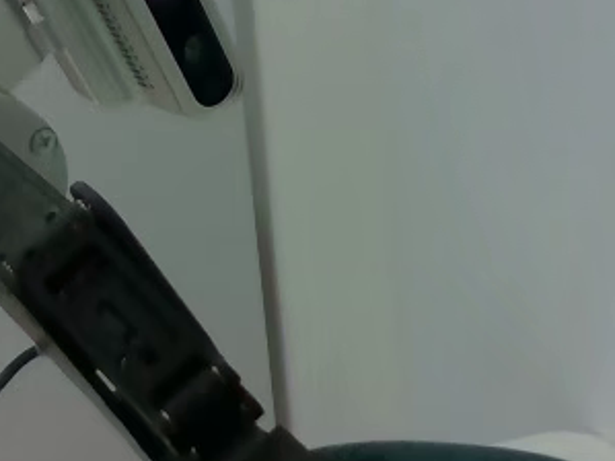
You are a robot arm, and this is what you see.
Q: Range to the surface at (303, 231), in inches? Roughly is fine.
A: About 41in.
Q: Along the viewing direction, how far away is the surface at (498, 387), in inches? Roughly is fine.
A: About 30in.
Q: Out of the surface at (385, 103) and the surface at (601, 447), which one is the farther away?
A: The surface at (385, 103).
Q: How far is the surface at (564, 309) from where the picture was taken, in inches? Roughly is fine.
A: About 26in.
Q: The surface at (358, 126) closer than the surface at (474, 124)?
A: No.
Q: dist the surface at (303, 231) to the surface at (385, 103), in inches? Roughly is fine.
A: About 9in.
